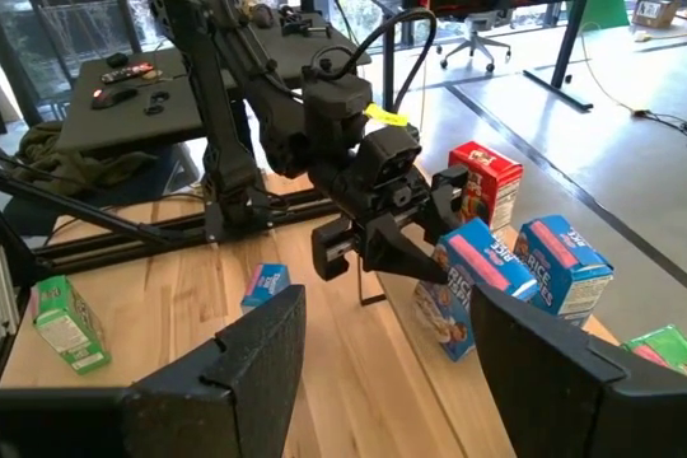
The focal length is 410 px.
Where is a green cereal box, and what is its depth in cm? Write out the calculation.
Pixel: (64, 318)
Endpoints: (37, 285), (100, 365)
Size in pixels = √((100 - 37)² + (365 - 285)²) = 102 px
Real size ≈ 13.7 cm
Distance = focal length · real size / size in pixels = 410 · 13.7 / 102 = 55.1 cm
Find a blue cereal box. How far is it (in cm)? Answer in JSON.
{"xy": [471, 255], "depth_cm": 30.8}
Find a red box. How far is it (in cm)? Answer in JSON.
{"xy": [494, 171], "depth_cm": 44.8}
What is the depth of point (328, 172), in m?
0.429
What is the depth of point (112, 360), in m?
0.589
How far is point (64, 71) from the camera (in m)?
2.066
